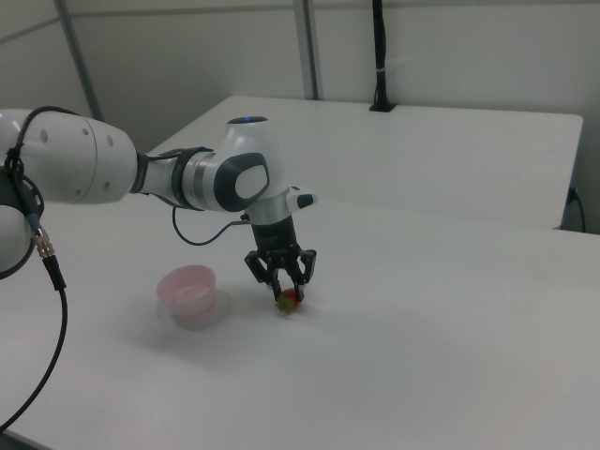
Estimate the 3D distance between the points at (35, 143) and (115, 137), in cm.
10.3
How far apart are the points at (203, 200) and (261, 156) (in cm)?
11.8
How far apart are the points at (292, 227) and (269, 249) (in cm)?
5.7
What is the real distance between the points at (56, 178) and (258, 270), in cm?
48.6
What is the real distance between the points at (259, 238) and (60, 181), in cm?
41.2
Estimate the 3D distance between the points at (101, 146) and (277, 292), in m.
0.50
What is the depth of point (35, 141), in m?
0.62
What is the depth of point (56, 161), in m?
0.64
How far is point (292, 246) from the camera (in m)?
1.02
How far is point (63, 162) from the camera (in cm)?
64.5
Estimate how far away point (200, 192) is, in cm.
88.1
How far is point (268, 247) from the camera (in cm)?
100.3
